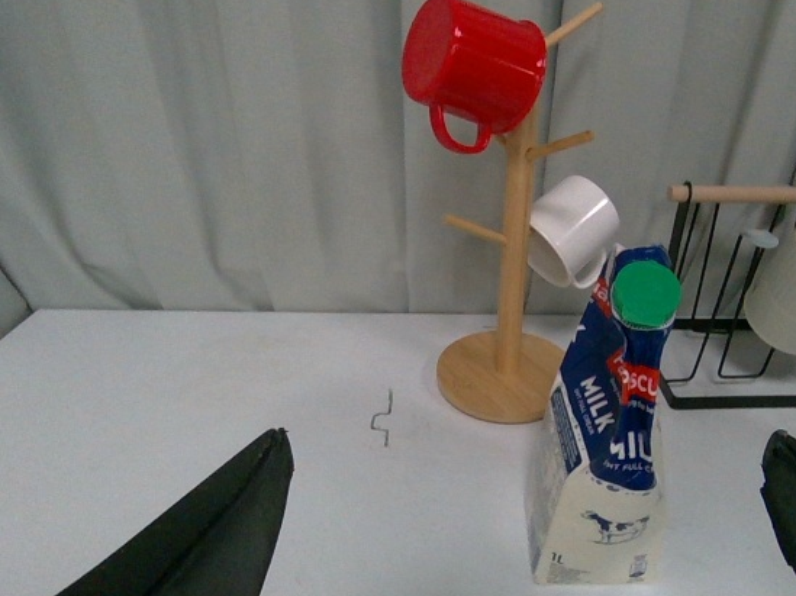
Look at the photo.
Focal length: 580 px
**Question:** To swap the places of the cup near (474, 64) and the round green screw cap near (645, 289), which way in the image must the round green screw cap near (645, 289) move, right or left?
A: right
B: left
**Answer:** B

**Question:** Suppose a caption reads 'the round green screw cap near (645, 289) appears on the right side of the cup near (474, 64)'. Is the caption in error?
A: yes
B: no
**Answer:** B

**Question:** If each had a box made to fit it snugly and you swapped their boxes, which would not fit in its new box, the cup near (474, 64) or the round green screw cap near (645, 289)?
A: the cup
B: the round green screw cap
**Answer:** A

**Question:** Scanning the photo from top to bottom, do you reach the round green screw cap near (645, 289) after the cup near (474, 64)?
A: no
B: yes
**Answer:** B

